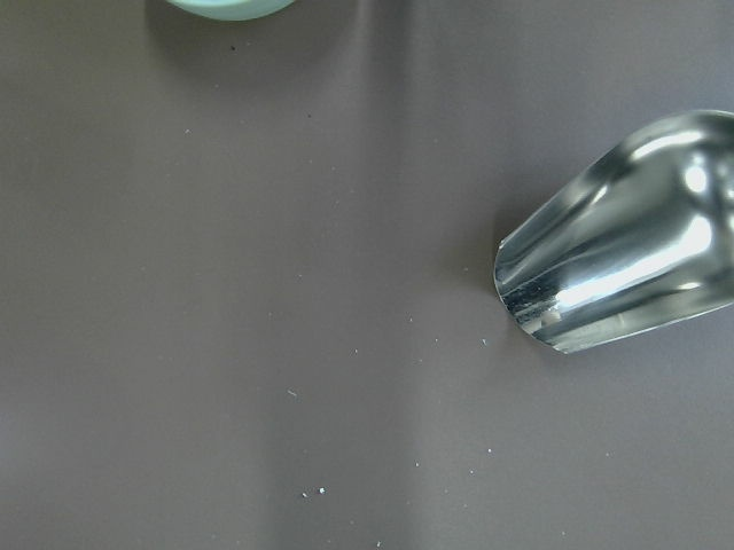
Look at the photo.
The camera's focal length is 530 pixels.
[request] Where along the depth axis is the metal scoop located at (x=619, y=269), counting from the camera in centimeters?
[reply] 28.0 cm
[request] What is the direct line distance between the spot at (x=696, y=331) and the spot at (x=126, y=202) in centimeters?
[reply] 34.9 cm
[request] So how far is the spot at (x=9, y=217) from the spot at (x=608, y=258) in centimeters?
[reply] 36.7 cm
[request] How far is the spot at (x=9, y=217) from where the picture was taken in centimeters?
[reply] 34.3 cm
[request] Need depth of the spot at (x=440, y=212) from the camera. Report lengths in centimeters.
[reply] 31.4 cm
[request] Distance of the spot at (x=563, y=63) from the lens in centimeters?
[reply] 30.7 cm
